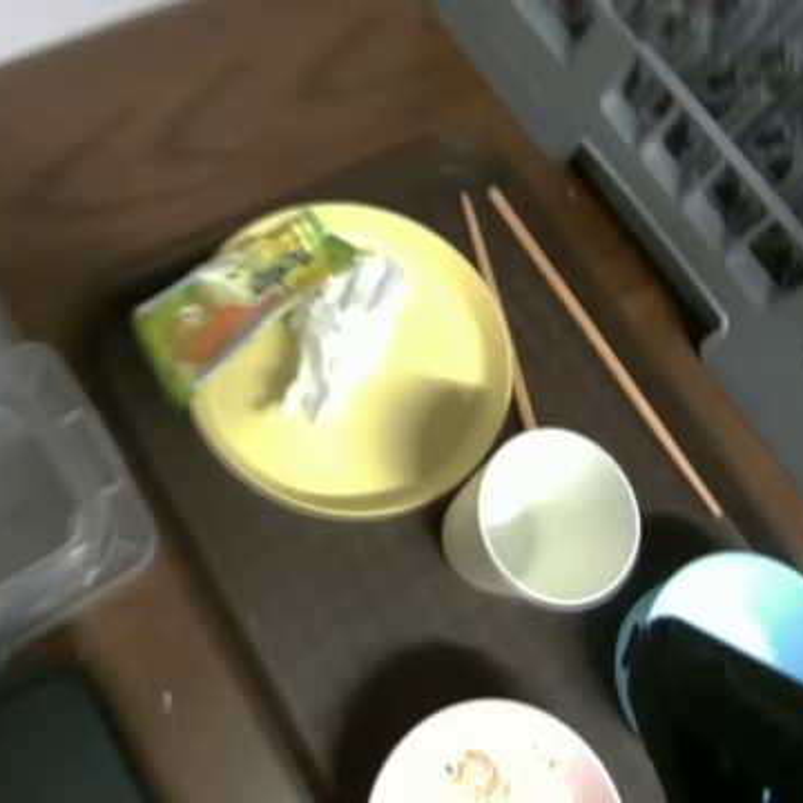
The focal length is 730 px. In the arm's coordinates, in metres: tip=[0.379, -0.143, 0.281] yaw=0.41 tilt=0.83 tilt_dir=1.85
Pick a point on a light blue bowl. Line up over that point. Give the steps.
Light blue bowl: pixel (734, 592)
Where the gripper would land: (220, 672)
Offset right in the picture ~ 0.264 m
Offset up in the picture ~ 0.041 m
Picture right, in the arm's axes = (cos(yaw), sin(yaw)) = (cos(0.41), sin(0.41)) = (0.917, 0.399)
Picture up, in the arm's axes = (-sin(yaw), cos(yaw)) = (-0.399, 0.917)
Move = offset right * picture right + offset up * picture up = 0.264 * (0.917, 0.399) + 0.041 * (-0.399, 0.917) = (0.226, 0.143) m
New position = tip + move = (0.379, -0.143) + (0.226, 0.143) = (0.605, 0.000) m
Length of the move = sqrt(0.226**2 + 0.143**2) = 0.267 m
Already lined up (within 0.02 m)? 0.267 >= 0.02, so no
